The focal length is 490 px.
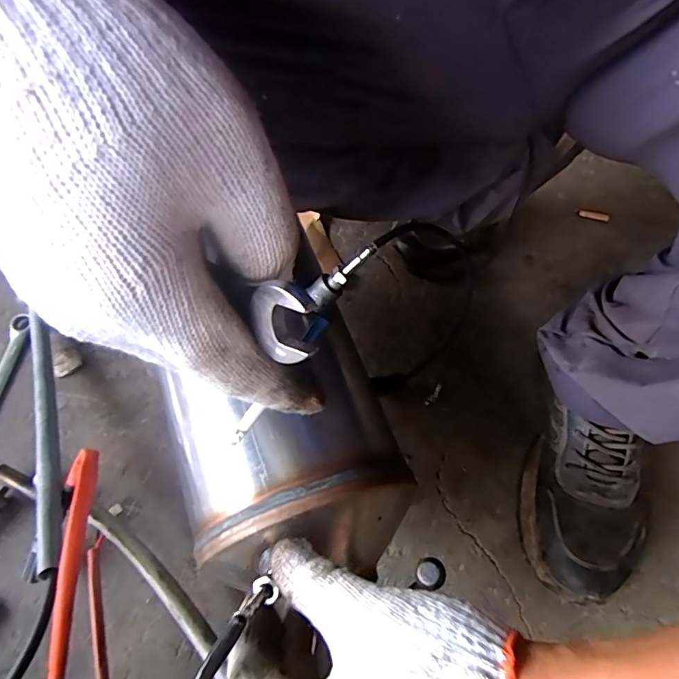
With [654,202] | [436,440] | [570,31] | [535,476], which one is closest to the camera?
[570,31]

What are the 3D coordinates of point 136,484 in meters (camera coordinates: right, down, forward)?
(-0.191, 0.138, 0.463)

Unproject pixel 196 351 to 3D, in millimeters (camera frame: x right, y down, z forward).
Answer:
(-44, 4, 156)

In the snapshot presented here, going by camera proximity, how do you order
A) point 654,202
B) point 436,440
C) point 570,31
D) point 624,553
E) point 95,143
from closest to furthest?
point 95,143
point 570,31
point 624,553
point 436,440
point 654,202

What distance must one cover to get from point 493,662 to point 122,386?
45.1 cm

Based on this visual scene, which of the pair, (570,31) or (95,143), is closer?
(95,143)

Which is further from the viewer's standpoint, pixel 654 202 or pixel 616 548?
pixel 654 202

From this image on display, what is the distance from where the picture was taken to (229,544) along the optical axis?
0.884 ft

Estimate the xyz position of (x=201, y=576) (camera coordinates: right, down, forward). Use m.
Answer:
(-0.120, 0.207, 0.421)

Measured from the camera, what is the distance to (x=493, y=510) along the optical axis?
1.489 ft

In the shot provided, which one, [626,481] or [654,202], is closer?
[626,481]

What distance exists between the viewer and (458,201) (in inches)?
18.50

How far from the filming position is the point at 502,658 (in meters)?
0.183

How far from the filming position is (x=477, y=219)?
0.503 metres

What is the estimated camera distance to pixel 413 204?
0.458 metres

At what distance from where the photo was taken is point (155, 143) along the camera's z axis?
133 millimetres

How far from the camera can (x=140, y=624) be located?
1.327 feet

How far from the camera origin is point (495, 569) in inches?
16.81

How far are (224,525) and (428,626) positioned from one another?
5.07 inches

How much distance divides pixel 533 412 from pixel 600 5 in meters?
0.360

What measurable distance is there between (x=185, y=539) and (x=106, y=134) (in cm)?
38.7

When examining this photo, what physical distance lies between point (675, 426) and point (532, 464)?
0.163 meters

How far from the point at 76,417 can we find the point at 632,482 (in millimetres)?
520
